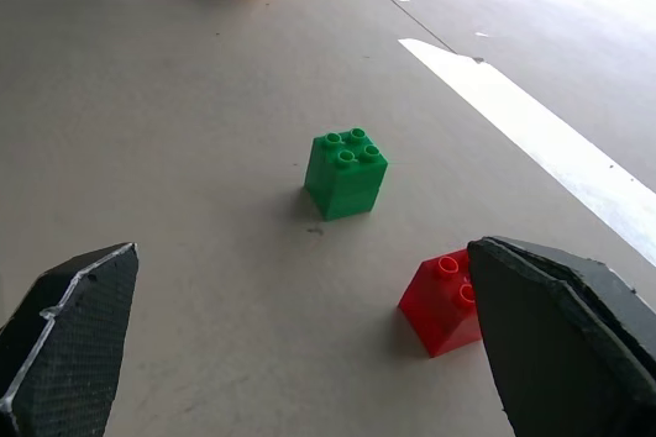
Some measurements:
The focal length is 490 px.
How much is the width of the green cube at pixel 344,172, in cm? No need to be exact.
Something like 5 centimeters.

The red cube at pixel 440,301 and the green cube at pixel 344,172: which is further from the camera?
The green cube sits farther back.

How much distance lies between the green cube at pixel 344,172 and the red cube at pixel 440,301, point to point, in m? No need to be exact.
Straight line: 0.08 meters.

